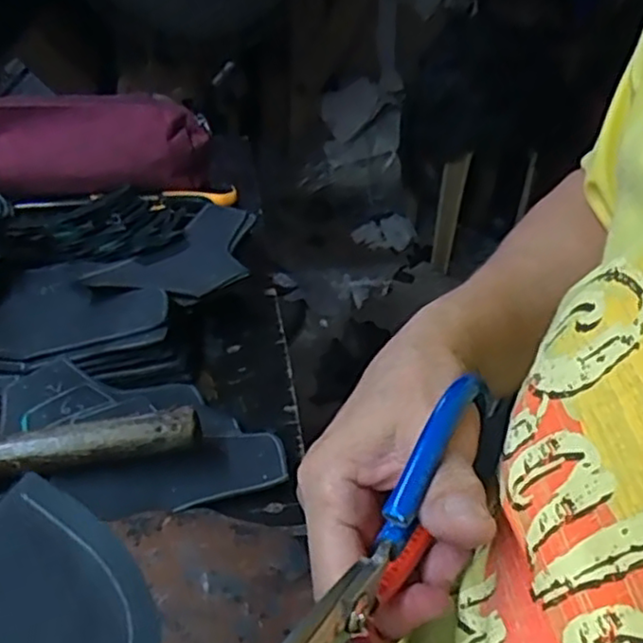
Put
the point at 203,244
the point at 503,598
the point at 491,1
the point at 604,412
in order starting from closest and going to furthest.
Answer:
the point at 604,412
the point at 503,598
the point at 203,244
the point at 491,1

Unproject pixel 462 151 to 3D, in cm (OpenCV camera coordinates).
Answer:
(34.3, -40.8, 172.1)

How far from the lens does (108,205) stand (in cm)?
56.3

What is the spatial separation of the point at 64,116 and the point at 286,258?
1.363 metres

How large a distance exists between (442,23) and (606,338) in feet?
5.893

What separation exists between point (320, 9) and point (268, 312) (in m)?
1.419

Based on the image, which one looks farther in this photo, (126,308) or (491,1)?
(491,1)

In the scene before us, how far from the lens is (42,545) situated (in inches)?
6.44

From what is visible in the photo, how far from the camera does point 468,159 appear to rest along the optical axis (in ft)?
5.667

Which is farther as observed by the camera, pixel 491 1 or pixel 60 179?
pixel 491 1

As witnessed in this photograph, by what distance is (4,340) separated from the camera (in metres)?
0.399

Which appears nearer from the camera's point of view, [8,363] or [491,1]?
[8,363]

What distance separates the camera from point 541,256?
33.7cm

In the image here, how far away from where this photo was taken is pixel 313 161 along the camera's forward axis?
6.461 ft

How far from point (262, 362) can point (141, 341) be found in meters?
0.077

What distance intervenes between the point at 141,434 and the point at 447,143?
1484mm

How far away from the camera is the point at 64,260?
46.7 cm

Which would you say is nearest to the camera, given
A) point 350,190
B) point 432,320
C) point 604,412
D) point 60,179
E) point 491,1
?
point 604,412

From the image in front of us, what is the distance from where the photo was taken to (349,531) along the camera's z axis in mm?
234

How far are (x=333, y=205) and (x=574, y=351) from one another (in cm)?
183.1

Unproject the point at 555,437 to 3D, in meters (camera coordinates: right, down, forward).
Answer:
(0.071, 0.036, 0.205)

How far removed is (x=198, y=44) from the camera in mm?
1443

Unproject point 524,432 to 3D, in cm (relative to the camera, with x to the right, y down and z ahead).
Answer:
(6.7, 3.7, 22.2)
